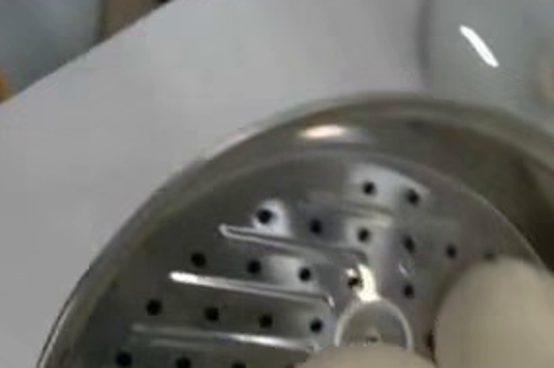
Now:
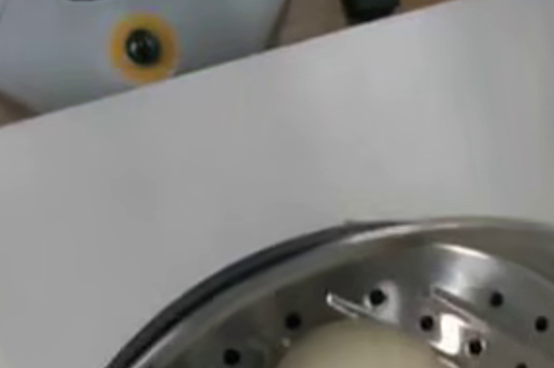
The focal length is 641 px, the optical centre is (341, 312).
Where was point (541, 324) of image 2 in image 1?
[412, 197]
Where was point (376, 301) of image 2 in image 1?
[265, 219]
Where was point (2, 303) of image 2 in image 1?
out of view
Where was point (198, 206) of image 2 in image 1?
[80, 207]
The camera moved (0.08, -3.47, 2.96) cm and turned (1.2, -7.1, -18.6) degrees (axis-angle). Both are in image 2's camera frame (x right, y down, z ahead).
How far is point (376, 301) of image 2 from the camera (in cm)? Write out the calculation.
In image 1: (265, 219)
Lens distortion: small
Corrected for the turn = (265, 219) rotated by (-1.2, 7.1, 18.6) degrees = (375, 226)
Shift in y = 226 - 301 = -75 px
Pixels from centre = 226 - 312 = -86 px
Depth = (focal length × move down - pixels from centre × move ahead) / shift = (641 × (-3.47) - (-86) × 2.96) / (-75) = (-2224.27 - (-254.56)) / (-75) = -1969.71 / (-75) = 26.3 cm
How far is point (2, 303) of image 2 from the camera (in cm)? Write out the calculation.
In image 1: out of view, so can't triangulate
Depth ≈ 36.7 cm
